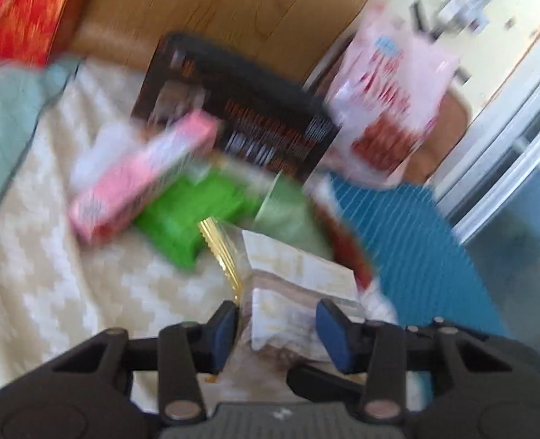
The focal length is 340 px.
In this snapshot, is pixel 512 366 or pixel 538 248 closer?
pixel 512 366

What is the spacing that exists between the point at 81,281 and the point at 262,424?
13.7cm

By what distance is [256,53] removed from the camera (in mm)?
448

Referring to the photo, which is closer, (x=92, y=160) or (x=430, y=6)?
(x=92, y=160)

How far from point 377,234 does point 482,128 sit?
480 mm

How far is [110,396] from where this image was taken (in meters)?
0.06

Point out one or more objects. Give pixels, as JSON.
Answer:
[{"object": "cream snack packet", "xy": [296, 290]}]

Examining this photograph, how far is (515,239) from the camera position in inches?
20.59

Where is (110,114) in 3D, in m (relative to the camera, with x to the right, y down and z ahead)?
(-0.148, -0.098, 0.277)

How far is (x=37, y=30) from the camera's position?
9.92 inches

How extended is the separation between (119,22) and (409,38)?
1.283 feet

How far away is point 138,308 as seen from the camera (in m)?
0.16

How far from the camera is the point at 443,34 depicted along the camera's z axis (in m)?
0.47

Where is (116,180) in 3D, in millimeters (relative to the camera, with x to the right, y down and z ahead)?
(-89, -23, 180)

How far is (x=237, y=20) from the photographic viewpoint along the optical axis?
0.40 metres

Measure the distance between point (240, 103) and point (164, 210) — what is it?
131 mm

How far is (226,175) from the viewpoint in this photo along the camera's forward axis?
0.781 ft

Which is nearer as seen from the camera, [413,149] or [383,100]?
[383,100]
